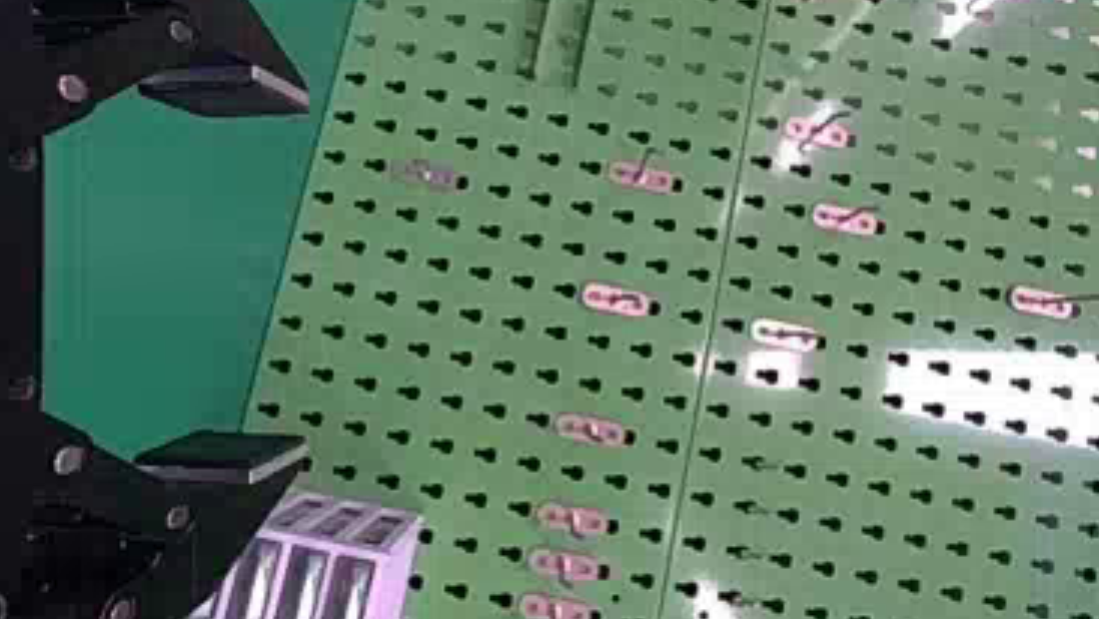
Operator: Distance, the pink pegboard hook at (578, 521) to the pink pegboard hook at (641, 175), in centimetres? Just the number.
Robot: 40.0
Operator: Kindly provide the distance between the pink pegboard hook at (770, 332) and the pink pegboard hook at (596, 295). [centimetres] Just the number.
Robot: 20.6
